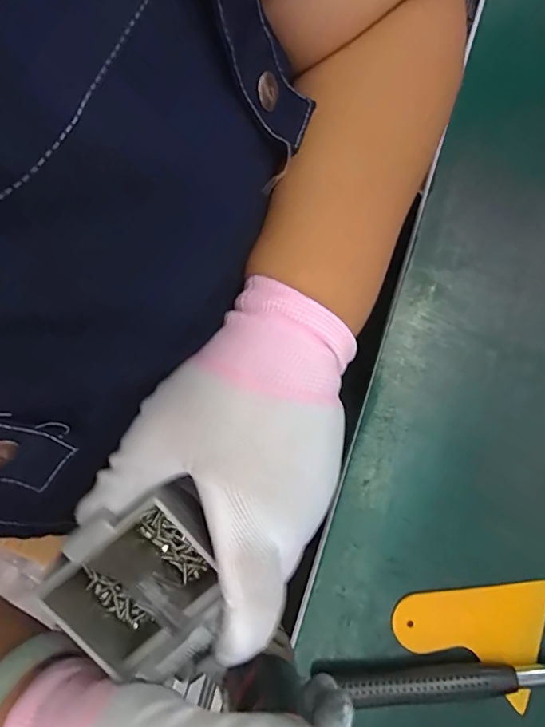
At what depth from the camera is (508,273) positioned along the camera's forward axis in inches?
14.17

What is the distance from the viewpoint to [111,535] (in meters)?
0.18

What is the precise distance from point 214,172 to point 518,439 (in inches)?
11.47

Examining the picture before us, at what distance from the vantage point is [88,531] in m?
0.18

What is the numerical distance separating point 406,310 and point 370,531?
0.17 meters

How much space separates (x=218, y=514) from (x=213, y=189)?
0.13 metres

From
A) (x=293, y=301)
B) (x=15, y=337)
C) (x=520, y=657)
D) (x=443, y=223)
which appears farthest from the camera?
(x=443, y=223)

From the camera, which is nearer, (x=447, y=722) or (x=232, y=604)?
(x=232, y=604)

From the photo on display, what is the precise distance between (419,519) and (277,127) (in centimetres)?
27.1

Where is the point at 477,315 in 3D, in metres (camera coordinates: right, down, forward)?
(0.164, -0.038, 0.355)

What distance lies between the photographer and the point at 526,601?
1.008 ft

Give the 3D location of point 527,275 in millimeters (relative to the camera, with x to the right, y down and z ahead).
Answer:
(207, -71, 358)

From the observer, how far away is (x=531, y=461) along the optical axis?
32.9 cm

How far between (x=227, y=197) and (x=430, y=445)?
0.24 meters

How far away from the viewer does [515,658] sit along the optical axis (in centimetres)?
29.9

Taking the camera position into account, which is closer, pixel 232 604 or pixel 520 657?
pixel 232 604

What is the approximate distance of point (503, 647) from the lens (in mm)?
302

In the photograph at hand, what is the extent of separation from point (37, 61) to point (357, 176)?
0.459 feet

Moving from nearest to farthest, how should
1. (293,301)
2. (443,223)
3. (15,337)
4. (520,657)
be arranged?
(15,337) < (293,301) < (520,657) < (443,223)

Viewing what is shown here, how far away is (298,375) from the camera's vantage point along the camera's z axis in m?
0.20

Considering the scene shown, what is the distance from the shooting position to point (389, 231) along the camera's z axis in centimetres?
23.0

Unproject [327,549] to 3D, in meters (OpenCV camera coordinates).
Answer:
(0.040, 0.133, 0.320)
